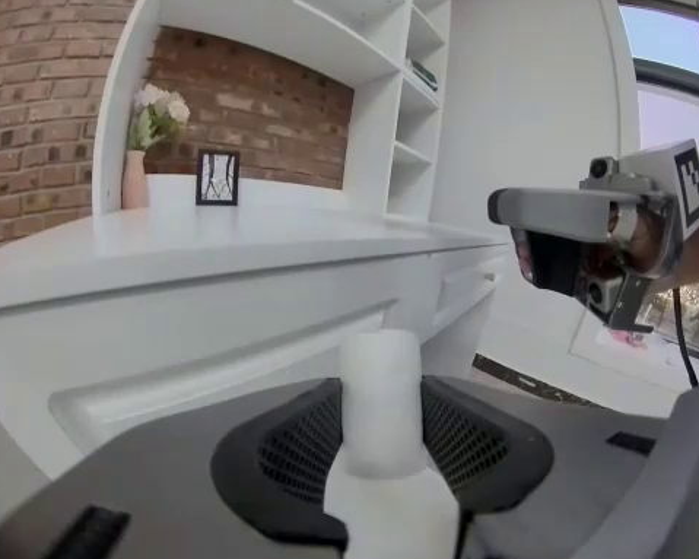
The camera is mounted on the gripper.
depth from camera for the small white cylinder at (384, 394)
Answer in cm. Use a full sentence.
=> In this image, the depth of the small white cylinder at (384, 394) is roughly 9.6 cm.
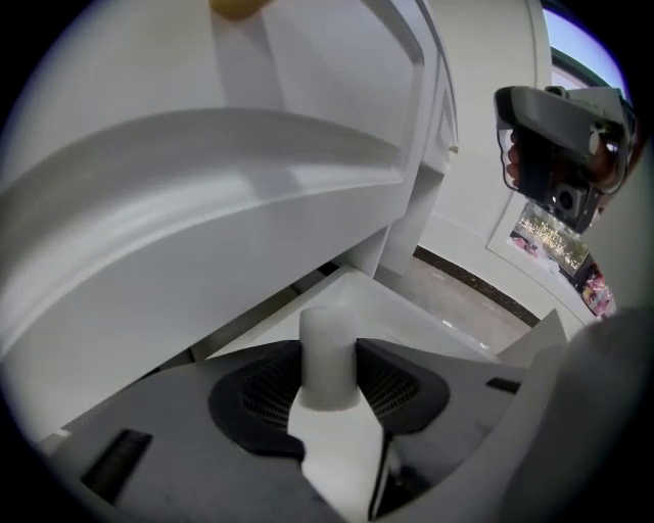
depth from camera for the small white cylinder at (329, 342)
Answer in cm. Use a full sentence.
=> In this image, the depth of the small white cylinder at (329, 342) is roughly 8.7 cm.
